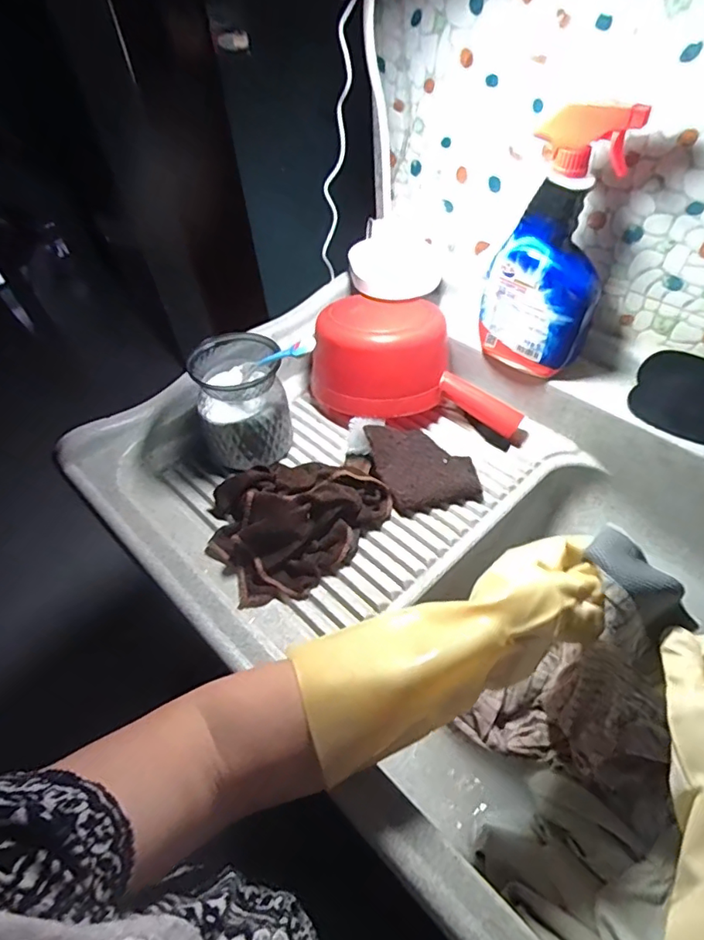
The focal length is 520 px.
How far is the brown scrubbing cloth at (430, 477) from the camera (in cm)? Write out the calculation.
Opposite edges: (372, 471), (476, 471)
Real size ≈ 12.1 cm
Size in pixels = 476 - 372 = 104 px
Distance = focal length × real size / size in pixels = 520 × 12.1 / 104 = 60.5 cm
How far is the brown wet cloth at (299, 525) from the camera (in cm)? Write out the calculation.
Opposite edges: (209, 511), (392, 511)
Real size ≈ 19.1 cm
Size in pixels = 392 - 209 = 183 px
Distance = focal length × real size / size in pixels = 520 × 19.1 / 183 = 54.3 cm
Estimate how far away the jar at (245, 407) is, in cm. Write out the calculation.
Opposite edges: (227, 334), (256, 466)
Real size ≈ 15.8 cm
Size in pixels = √((256 - 227)² + (466 - 334)²) = 135 px
Distance = focal length × real size / size in pixels = 520 × 15.8 / 135 = 60.9 cm
